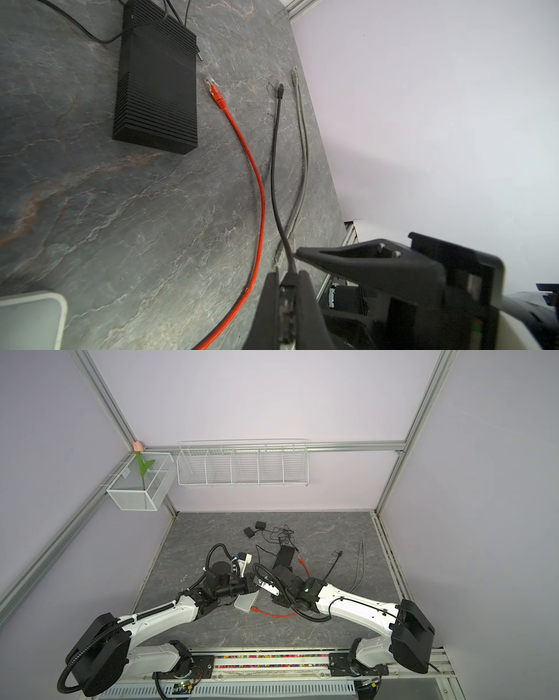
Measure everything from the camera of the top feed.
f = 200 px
How much space is there between your fingertips and the black plug seen at x=288, y=302?
A. 1.0 centimeters
B. 2.0 centimeters
C. 0.2 centimeters
D. 0.5 centimeters
B.
How much space is there between your fingertips and the black ribbed box seen at x=157, y=79?
A. 20.8 centimeters
B. 11.5 centimeters
A.
